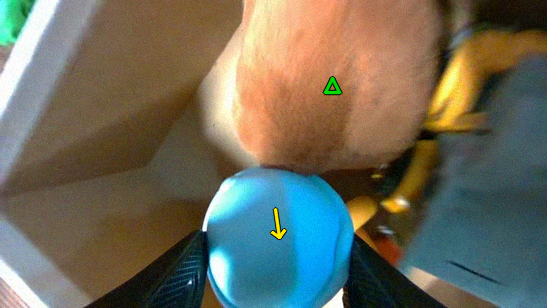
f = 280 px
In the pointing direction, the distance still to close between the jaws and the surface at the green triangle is 0.015 metres.
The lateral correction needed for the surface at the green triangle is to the right.
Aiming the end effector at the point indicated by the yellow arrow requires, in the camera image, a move up.
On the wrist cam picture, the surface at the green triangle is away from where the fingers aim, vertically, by 0.054 metres up.
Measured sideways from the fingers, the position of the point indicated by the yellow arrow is 0.003 metres to the right.
